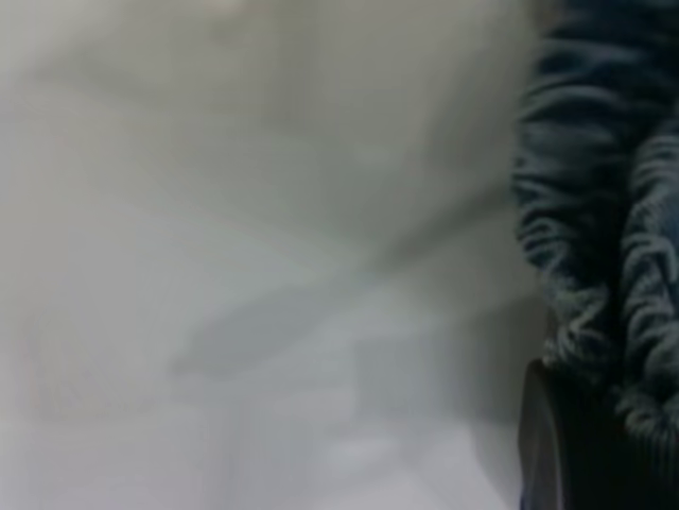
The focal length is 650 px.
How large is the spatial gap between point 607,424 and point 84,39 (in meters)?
0.101

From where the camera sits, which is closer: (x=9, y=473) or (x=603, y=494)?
(x=603, y=494)

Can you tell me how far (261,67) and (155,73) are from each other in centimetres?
1.7

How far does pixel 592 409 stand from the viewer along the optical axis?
0.354ft

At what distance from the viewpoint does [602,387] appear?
0.113m

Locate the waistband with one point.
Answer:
[605,244]

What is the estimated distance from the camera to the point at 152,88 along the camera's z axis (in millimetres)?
104

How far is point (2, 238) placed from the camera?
0.108 meters

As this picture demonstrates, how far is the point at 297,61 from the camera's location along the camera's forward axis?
0.347 ft

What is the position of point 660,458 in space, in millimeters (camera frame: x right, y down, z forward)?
(46, 29, 96)

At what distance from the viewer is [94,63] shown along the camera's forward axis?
101 mm

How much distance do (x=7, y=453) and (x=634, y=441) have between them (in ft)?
0.353

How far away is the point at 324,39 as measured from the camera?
4.15 inches

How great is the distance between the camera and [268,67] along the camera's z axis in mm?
105

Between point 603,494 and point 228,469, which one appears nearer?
point 603,494

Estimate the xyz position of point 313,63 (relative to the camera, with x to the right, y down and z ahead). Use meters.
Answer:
(-0.005, -0.033, 0.106)
